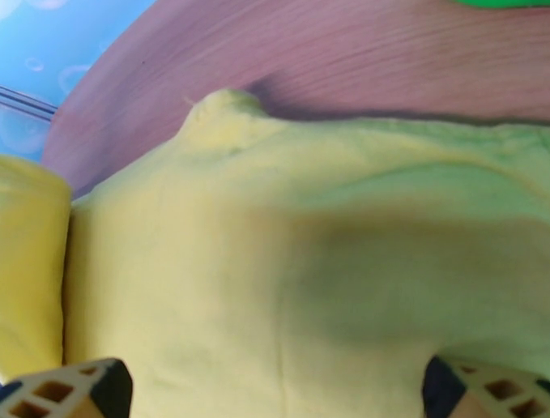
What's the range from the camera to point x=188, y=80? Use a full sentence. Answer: In camera coordinates, point x=188, y=80 has a depth of 23.5cm.
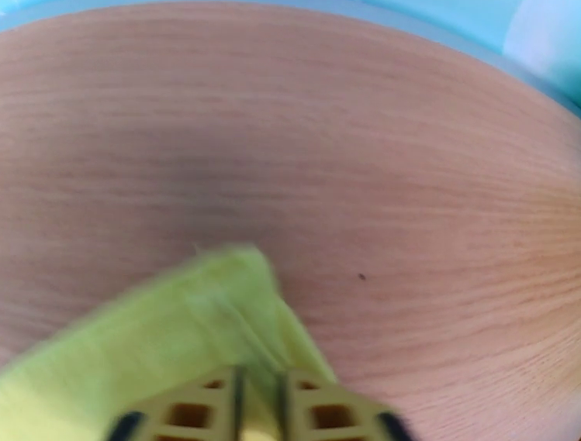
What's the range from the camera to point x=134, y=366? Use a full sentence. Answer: In camera coordinates, point x=134, y=366 has a depth of 8.9cm.
